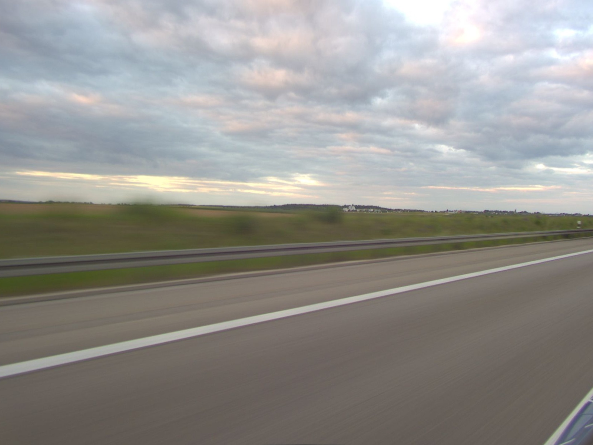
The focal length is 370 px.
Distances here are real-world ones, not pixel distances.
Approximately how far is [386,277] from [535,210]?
2986 centimetres

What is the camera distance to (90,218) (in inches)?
407

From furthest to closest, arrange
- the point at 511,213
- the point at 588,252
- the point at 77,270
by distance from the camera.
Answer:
the point at 511,213 → the point at 588,252 → the point at 77,270

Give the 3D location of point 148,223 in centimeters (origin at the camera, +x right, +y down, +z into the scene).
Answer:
(-447, 4, 1126)

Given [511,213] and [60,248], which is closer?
[60,248]

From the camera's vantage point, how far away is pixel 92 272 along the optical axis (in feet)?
25.4

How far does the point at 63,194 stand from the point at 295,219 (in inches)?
316

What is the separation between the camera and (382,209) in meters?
20.2

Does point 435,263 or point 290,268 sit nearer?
point 290,268

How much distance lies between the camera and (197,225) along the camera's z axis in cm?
1203

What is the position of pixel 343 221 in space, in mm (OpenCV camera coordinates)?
(2131, -57, 16568)

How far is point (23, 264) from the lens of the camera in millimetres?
6509

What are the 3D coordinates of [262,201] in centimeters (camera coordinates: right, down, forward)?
(-130, -80, 1415)

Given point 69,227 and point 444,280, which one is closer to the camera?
point 444,280

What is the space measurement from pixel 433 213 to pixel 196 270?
16.7 m

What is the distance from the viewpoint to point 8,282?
6.97 metres

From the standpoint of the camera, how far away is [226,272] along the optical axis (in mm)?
9244

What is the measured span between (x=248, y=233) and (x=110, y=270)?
538 cm

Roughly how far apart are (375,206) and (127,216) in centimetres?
1287

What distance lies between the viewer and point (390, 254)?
13621mm

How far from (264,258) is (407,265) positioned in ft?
14.7

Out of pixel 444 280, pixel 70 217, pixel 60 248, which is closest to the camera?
pixel 444 280

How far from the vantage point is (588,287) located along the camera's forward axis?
25.7 ft
